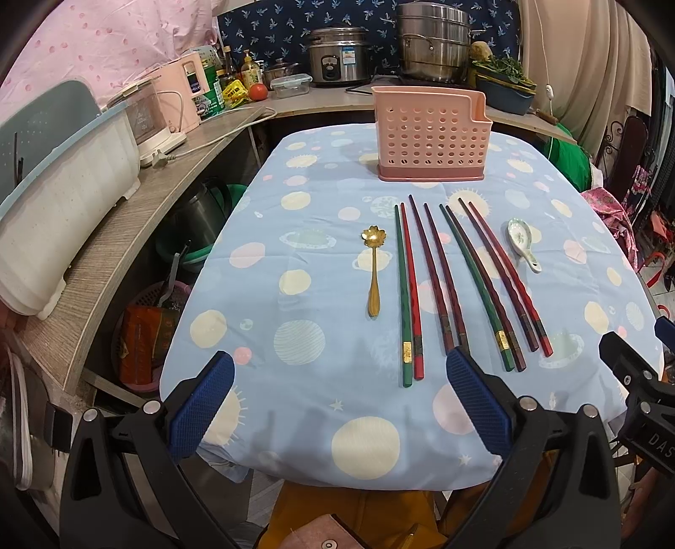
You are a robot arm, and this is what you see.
Question: Can you tell how far pixel column 458, row 250 is from the camera?
Options: 20.1 centimetres | 39.5 centimetres | 28.2 centimetres | 55.4 centimetres
Answer: 28.2 centimetres

Question: How much distance separates the camera from the blue dotted tablecloth-covered table near column 295, row 379?
Options: 50.0 centimetres | 13.4 centimetres | 20.8 centimetres | 32.3 centimetres
Answer: 20.8 centimetres

Question: Camera distance of pixel column 268, row 64?
Options: 24.8 centimetres | 95.3 centimetres | 48.6 centimetres
Answer: 95.3 centimetres

Question: What's the z-distance of pixel column 224, row 306 from the camera?
Options: 53.4 centimetres | 26.6 centimetres
Answer: 26.6 centimetres

